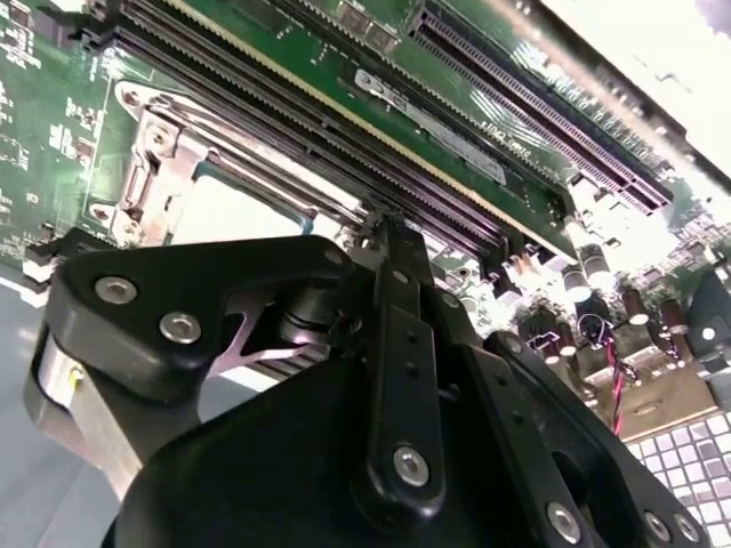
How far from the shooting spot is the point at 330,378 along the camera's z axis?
0.08 m

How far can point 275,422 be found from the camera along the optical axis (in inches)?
2.73

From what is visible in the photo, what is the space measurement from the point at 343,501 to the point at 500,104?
0.10 metres

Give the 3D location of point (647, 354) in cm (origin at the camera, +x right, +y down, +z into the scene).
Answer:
(10.7, 3.2, 16.9)

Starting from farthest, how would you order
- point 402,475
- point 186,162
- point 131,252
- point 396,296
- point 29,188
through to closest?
point 29,188
point 186,162
point 396,296
point 131,252
point 402,475

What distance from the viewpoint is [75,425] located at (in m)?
0.08

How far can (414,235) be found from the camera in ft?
0.49

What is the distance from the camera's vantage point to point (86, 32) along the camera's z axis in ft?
0.37

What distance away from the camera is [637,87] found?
0.174ft

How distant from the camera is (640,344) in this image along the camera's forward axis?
169 mm

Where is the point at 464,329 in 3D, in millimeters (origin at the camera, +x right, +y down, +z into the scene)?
(26, 15, 116)

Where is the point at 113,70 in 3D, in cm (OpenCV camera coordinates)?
(-7.5, -6.0, 13.3)

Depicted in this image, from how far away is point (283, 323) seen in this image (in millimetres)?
112

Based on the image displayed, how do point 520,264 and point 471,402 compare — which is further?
point 520,264

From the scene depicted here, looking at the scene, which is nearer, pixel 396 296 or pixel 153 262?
pixel 153 262

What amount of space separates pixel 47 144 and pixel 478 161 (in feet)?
0.48

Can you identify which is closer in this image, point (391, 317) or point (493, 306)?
point (391, 317)

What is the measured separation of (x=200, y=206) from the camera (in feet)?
0.51

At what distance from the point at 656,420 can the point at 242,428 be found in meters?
0.17

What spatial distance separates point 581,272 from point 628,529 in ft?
0.33

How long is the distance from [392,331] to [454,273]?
88 millimetres

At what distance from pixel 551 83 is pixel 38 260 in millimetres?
187

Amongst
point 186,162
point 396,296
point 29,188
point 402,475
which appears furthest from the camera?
point 29,188
